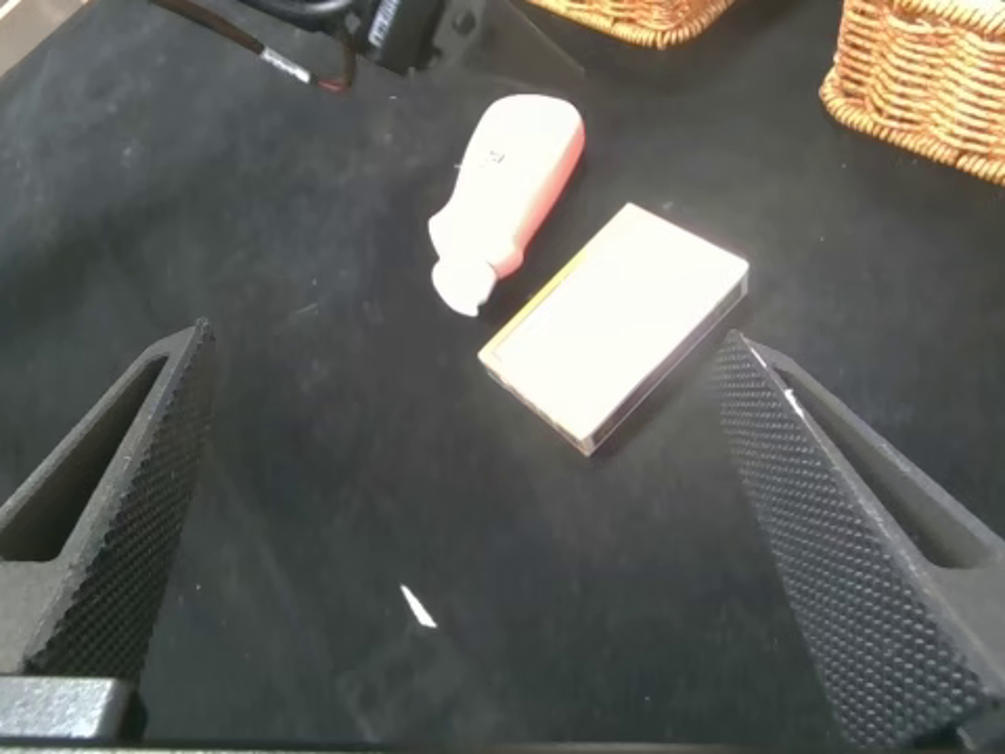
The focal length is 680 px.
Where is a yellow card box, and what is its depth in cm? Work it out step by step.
Location: (650, 285)
Opposite edges: (531, 407), (698, 237)
Apparent span = √((698 − 531)² + (407 − 237)²) = 238 px
True span ≈ 9.7 cm
Depth = focal length × true span ÷ apparent span = 680 × 9.7 ÷ 238 = 27.7 cm
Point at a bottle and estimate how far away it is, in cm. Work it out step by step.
Location: (524, 149)
Opposite edges: (457, 179), (542, 221)
Apparent span = √((542 − 457)² + (221 − 179)²) = 95 px
True span ≈ 4.7 cm
Depth = focal length × true span ÷ apparent span = 680 × 4.7 ÷ 95 = 33.6 cm
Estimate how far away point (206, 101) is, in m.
0.50
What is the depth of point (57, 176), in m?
0.53
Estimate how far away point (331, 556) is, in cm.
29.6
